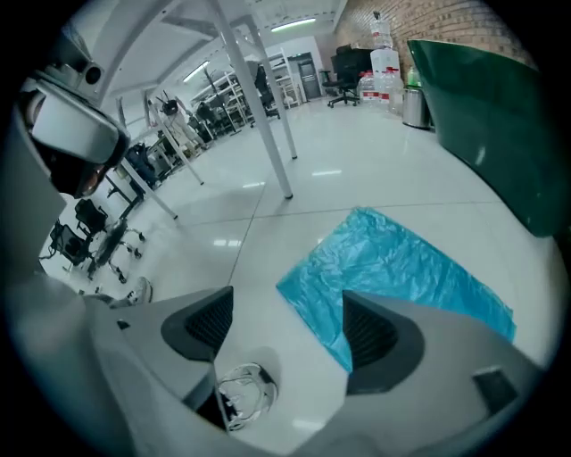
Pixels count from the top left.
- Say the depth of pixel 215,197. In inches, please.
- 24.9 inches
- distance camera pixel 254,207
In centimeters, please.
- 47.6 centimeters
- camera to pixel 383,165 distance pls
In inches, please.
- 17.1 inches
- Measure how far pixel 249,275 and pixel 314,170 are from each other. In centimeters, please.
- 45.9 centimeters
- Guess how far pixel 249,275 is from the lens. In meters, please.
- 0.312 meters
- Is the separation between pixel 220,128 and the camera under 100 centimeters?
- no
